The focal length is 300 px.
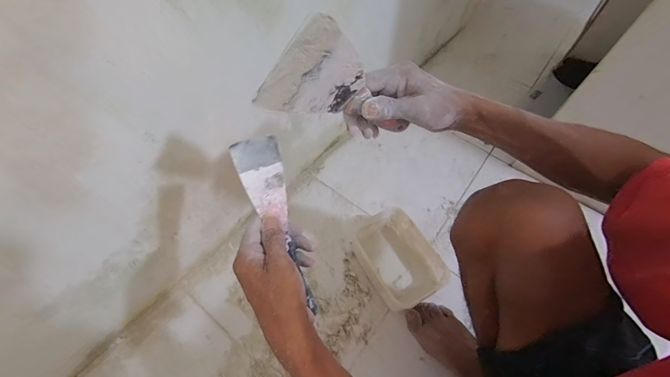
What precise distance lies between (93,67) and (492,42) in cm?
129.3

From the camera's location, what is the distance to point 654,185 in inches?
11.53

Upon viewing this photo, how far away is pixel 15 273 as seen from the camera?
358 millimetres

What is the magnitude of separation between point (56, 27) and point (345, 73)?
256 mm

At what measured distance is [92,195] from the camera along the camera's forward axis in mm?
377

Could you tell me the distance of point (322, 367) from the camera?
0.880 feet

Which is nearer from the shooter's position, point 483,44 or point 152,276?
point 152,276

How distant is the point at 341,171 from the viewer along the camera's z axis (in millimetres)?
825

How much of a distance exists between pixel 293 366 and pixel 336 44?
27.2 centimetres

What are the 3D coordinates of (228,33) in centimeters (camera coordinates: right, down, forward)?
(-13.8, -20.1, 39.6)

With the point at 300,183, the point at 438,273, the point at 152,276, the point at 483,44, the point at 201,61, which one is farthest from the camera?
the point at 483,44

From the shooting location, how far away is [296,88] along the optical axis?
0.274 meters

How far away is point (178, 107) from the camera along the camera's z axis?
40.7 centimetres

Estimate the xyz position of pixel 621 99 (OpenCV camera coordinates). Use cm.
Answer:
(56.0, -17.4, 59.6)

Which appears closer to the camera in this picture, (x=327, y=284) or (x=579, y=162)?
(x=579, y=162)

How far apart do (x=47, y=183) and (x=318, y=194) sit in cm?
53.2

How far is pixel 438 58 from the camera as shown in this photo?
116.1 centimetres

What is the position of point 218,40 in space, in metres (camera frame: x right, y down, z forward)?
(-0.149, -0.190, 0.391)

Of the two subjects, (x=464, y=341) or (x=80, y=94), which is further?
(x=464, y=341)

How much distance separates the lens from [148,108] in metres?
0.376

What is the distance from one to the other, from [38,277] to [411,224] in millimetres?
609

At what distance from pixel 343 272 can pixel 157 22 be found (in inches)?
21.55

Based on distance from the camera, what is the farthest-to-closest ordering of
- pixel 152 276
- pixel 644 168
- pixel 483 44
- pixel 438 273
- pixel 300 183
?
1. pixel 483 44
2. pixel 300 183
3. pixel 438 273
4. pixel 152 276
5. pixel 644 168
